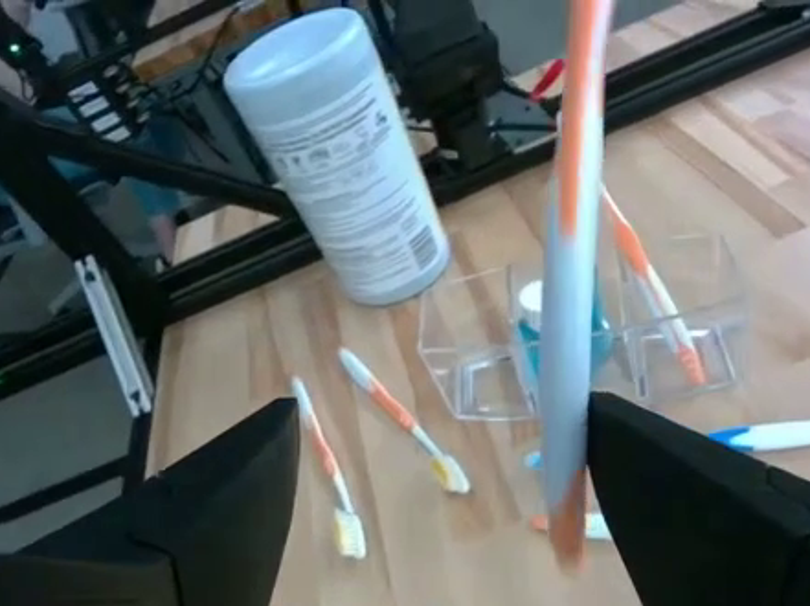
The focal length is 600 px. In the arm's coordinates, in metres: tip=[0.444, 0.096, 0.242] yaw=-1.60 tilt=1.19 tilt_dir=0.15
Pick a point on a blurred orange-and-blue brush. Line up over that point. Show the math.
Blurred orange-and-blue brush: pixel (566, 276)
Going straight down, the gripper lands: below the picture
Gap right in the picture ≈ 0.027 m
Gap up in the picture ≈ 0.014 m
Picture right, in the arm's axes = (cos(yaw), sin(yaw)) = (cos(-1.60), sin(-1.60)) = (-0.029, -1.000)
Picture up, in the arm's axes = (-sin(yaw), cos(yaw)) = (1.000, -0.029)
Move = gap right × picture right + gap up × picture up = 0.027 × (-0.029, -1.000) + 0.014 × (1.000, -0.029) = (0.013, -0.027) m
New position = tip + move = (0.444, 0.096) + (0.013, -0.027) = (0.457, 0.069) m
Distance to move = √(0.013² + (-0.027)²) = 0.030 m
Lined up already (within 0.02 m)? 0.030 ≥ 0.02, so no
